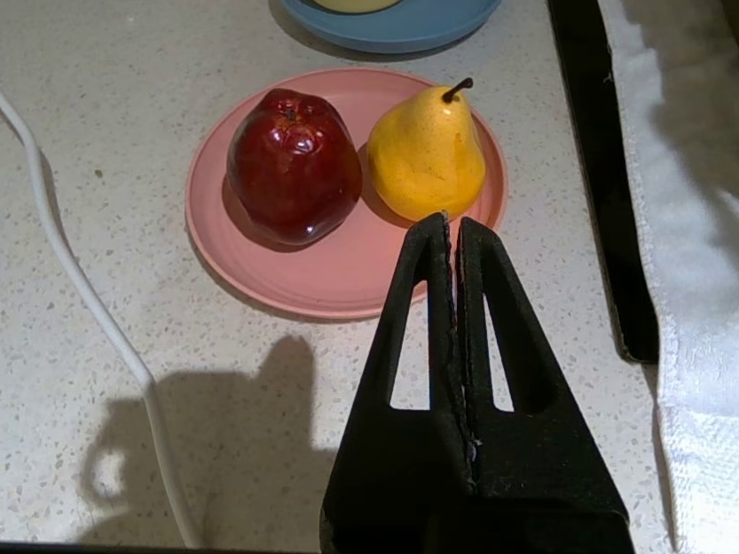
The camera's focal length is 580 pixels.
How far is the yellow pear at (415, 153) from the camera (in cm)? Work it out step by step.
Physical size: about 6.5 cm
Edge pixels: (368, 161), (478, 144)
Size in the image = sqrt((478 - 368)^2 + (161 - 144)^2) = 111 px
Distance from the camera = focal length * physical size / size in the image = 580 * 6.5 / 111 = 34.0 cm
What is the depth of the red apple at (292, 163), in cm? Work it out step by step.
Physical size: about 7.8 cm
Edge pixels: (256, 106), (334, 228)
Size in the image = sqrt((334 - 256)^2 + (228 - 106)^2) = 145 px
Distance from the camera = focal length * physical size / size in the image = 580 * 7.8 / 145 = 31.2 cm
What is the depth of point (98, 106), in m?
0.431
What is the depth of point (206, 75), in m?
0.451
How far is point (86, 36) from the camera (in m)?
0.475
